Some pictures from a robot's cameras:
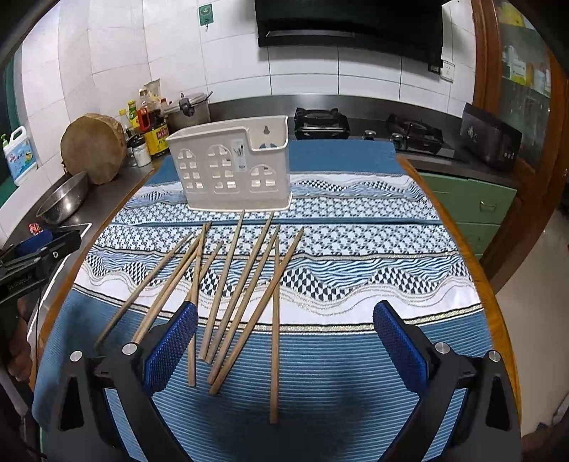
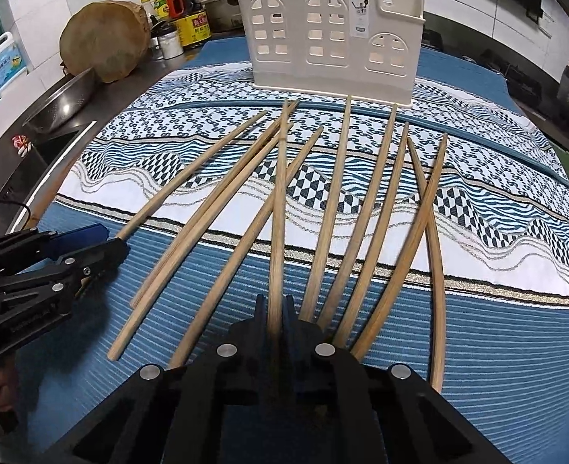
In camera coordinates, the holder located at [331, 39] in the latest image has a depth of 19 centimetres.
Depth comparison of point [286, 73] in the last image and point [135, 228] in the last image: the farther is point [286, 73] in the last image.
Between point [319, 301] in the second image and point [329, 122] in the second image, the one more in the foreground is point [319, 301] in the second image.
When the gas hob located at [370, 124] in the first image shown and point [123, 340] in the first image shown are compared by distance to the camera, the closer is point [123, 340] in the first image shown.
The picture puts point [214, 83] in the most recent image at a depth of 30 centimetres.
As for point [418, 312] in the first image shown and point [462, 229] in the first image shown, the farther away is point [462, 229] in the first image shown.
